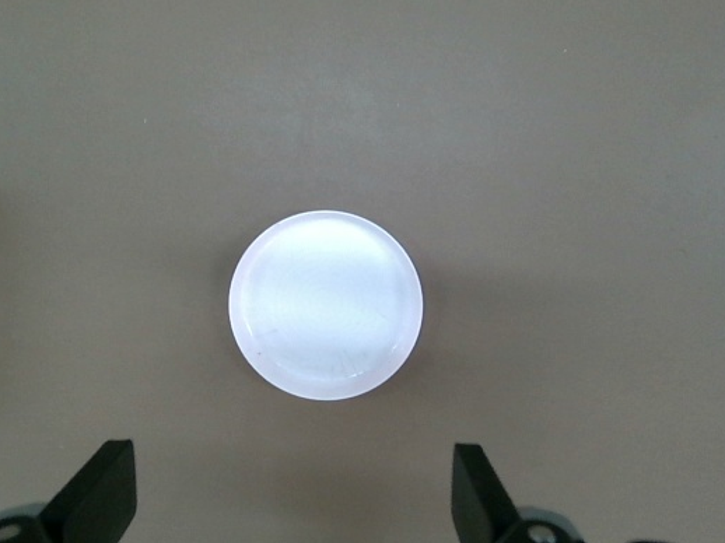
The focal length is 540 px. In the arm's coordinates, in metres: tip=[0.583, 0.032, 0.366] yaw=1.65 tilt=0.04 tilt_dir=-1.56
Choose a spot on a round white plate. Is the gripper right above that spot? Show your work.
Round white plate: at (326, 288)
Where the gripper would land: (336, 279)
Gap right in the picture ≈ -0.010 m
Gap up in the picture ≈ -0.010 m
Picture right, in the arm's axes = (cos(yaw), sin(yaw)) = (cos(1.65), sin(1.65)) = (-0.079, 0.997)
Picture up, in the arm's axes = (-sin(yaw), cos(yaw)) = (-0.997, -0.079)
Move = gap right · picture right + gap up · picture up = -0.010 · (-0.079, 0.997) + (-0.010) · (-0.997, -0.079) = (0.011, -0.009) m
Goal = tip + move = (0.583, 0.032) + (0.011, -0.009) = (0.594, 0.023) m
Length of the move = √(0.011² + (-0.009)²) = 0.014 m
Lined up (within 0.02 m)? 0.014 < 0.02, so yes
